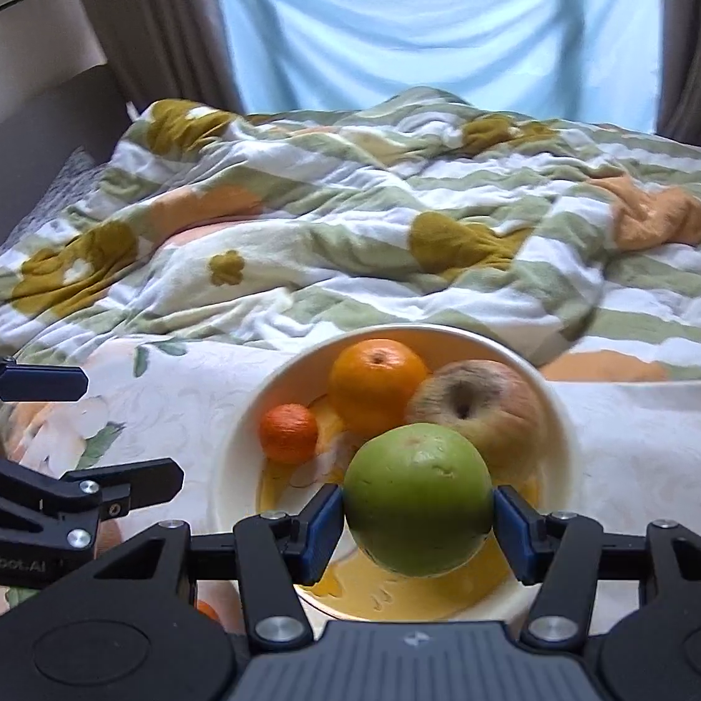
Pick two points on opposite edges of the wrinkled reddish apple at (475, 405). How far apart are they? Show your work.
Physical size ≈ 6.6 cm
Endpoints: (430, 376), (542, 450)
Size in the image = √((542 - 430)² + (450 - 376)²) = 134 px
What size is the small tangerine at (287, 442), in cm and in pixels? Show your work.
Physical size ≈ 3.5 cm
Endpoints: (287, 404), (287, 465)
Size in the image = 465 - 404 = 61 px
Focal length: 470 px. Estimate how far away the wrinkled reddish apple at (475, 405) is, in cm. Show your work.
Depth = focal length · physical size / size in the image = 470 · 6.6 / 134 = 23.1 cm
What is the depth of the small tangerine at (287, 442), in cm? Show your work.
Depth = focal length · physical size / size in the image = 470 · 3.5 / 61 = 27.0 cm
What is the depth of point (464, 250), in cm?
62.6
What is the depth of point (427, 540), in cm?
11.8
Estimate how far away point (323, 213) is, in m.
0.78
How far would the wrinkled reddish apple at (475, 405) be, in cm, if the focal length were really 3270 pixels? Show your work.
Depth = focal length · physical size / size in the image = 3270 · 6.6 / 134 = 161.1 cm
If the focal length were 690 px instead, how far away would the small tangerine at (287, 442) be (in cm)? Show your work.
Depth = focal length · physical size / size in the image = 690 · 3.5 / 61 = 39.6 cm
